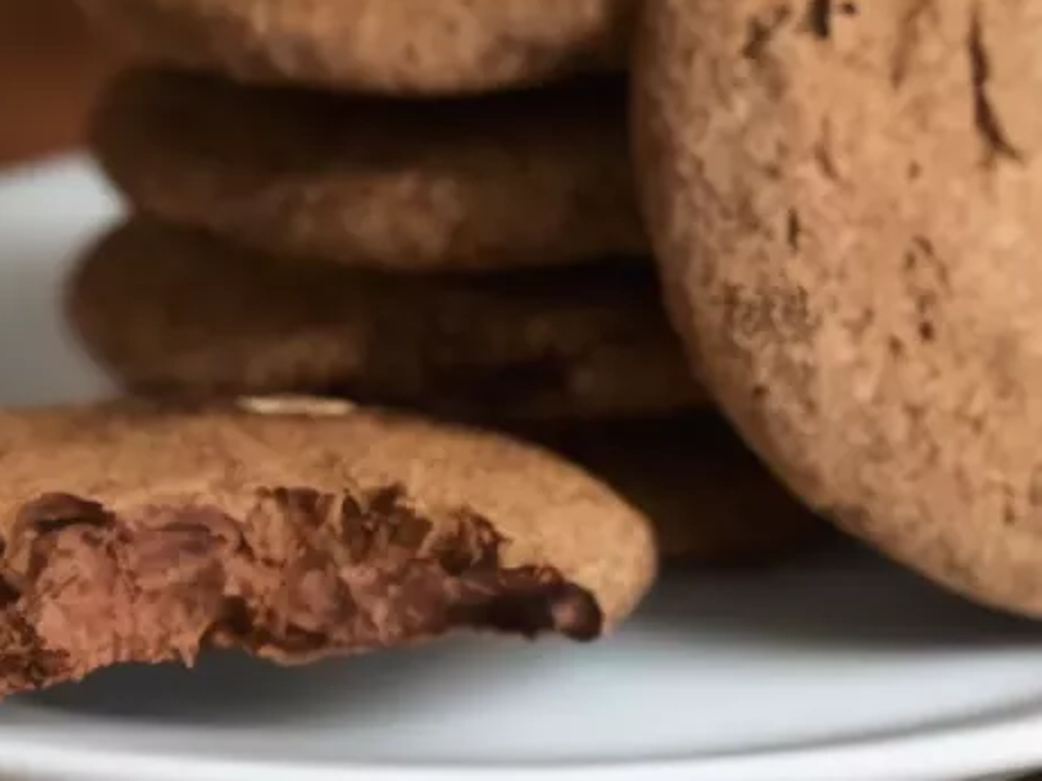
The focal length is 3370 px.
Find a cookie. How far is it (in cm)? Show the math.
Position in the image: (375, 332)
Edge pixels: (66, 300), (684, 364)
Apparent span = sqrt((684 - 66)^2 + (364 - 300)^2) = 621 px
Physical span: about 5.8 cm
Depth = focal length * physical span / apparent span = 3370 * 5.8 / 621 = 31.5 cm
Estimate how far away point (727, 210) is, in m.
0.29
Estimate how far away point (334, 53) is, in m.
0.30
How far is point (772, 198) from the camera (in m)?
0.29
